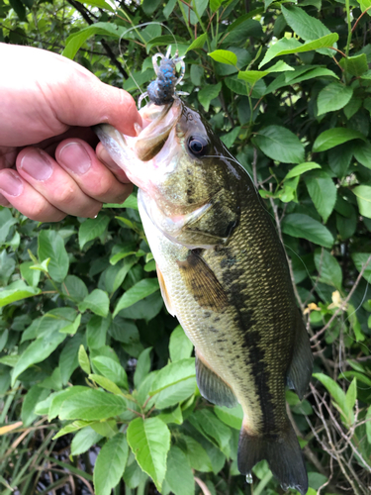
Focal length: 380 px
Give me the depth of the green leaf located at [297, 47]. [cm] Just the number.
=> 26.7
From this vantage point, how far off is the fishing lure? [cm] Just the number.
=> 20.0
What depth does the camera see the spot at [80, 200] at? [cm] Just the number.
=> 28.4
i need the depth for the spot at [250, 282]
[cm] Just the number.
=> 25.7
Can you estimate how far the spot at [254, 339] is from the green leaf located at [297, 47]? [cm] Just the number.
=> 20.7
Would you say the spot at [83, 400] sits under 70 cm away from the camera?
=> yes
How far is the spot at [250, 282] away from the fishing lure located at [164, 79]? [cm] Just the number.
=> 13.6
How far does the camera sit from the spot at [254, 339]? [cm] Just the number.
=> 27.5
